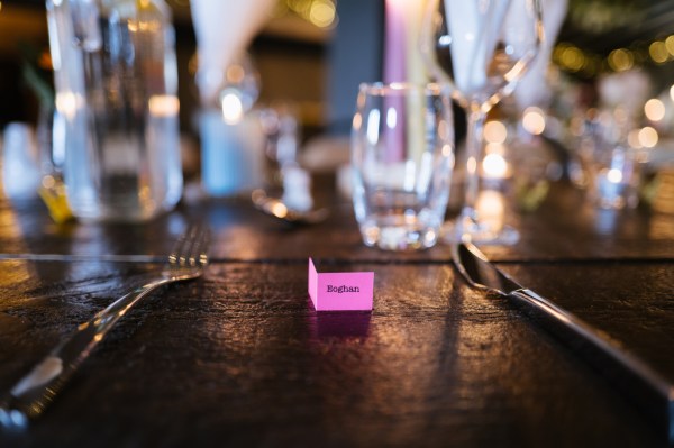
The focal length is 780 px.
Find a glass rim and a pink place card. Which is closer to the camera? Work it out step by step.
Glass rim: at (402, 88), depth ≈ 48.6 cm
Pink place card: at (340, 290), depth ≈ 37.1 cm
Depths: 37.1 < 48.6
Closer to the camera: pink place card
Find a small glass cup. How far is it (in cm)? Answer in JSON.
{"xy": [401, 164], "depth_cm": 51.6}
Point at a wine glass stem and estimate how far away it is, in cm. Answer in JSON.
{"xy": [473, 161], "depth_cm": 53.1}
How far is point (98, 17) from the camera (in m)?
0.568
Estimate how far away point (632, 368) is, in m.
0.297
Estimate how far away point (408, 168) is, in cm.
51.8
